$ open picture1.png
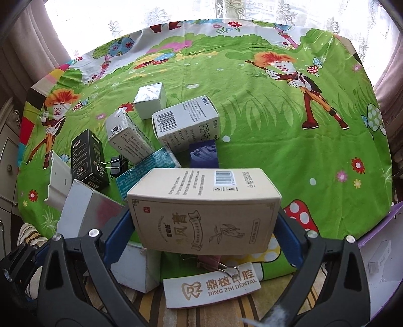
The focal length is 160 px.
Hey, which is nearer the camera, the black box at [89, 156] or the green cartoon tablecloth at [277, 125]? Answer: That's the black box.
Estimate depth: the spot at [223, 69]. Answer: Roughly 27.4 cm.
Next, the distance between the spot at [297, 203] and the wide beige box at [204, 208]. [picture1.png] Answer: They're about 12.1 cm apart.
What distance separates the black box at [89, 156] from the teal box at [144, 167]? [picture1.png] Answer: I get 8.4 cm.
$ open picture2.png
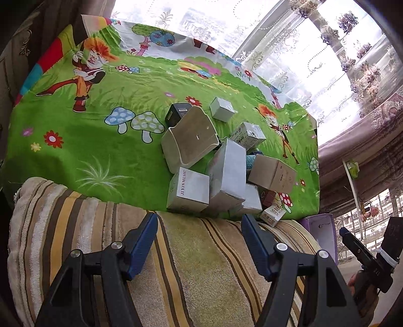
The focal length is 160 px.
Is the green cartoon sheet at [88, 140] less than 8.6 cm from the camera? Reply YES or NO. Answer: NO
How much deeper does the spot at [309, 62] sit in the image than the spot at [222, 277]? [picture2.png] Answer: Around 34.8 cm deeper.
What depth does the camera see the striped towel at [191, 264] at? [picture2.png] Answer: 11.6 cm or so.
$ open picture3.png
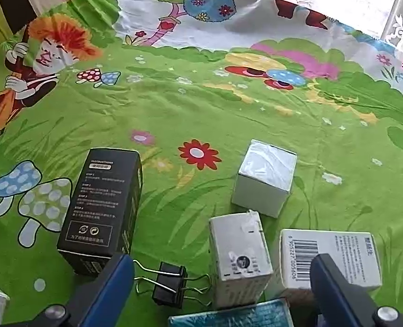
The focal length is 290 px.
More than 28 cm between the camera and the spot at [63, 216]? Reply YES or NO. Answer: NO
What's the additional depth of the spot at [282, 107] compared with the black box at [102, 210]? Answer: About 15.4 cm.
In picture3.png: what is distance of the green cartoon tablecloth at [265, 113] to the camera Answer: 31.0 cm from the camera.
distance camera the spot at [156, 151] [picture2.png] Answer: I'd say 22.4 cm.
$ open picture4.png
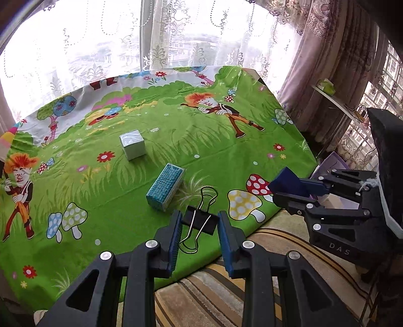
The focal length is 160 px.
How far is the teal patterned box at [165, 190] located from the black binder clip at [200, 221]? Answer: Around 11.5 cm, point to point.
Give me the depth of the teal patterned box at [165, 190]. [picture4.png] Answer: Its depth is about 21.3 cm.
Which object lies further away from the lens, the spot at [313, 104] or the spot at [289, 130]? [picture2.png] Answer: That would be the spot at [313, 104].
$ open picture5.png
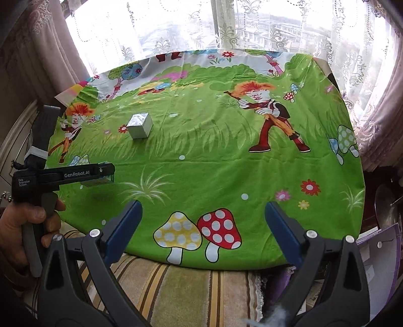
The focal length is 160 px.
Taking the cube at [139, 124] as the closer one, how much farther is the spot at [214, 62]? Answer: 19.2 cm.
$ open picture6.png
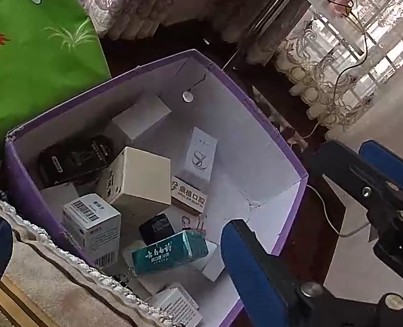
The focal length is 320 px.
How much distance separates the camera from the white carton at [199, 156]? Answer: Depth: 44.1 cm.
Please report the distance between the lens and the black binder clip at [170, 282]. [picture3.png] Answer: Looks like 16.0 cm.
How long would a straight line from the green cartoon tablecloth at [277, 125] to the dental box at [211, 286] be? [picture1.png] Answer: It comes to 20.1 cm.
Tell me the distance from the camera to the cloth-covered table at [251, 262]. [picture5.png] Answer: Around 14.8 cm.
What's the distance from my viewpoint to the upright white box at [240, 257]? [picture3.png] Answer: I'd say 11.6 cm.
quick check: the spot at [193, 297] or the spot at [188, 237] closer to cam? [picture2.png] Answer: The spot at [193, 297] is in front.
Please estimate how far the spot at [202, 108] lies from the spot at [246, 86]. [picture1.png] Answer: They're about 12.3 cm apart.
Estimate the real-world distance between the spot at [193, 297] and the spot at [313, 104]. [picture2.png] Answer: ~109.1 cm
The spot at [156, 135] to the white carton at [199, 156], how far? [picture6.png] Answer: Somewhere around 6.9 cm.
